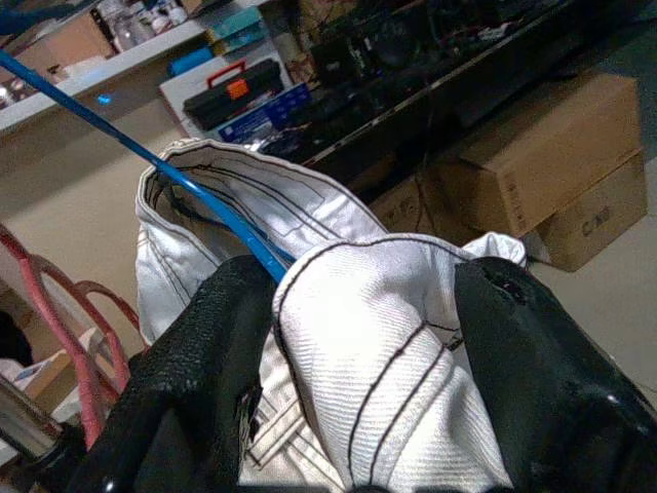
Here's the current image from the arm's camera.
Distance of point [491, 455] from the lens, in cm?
7
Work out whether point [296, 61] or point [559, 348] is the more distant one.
point [296, 61]
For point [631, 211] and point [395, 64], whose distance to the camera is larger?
point [631, 211]
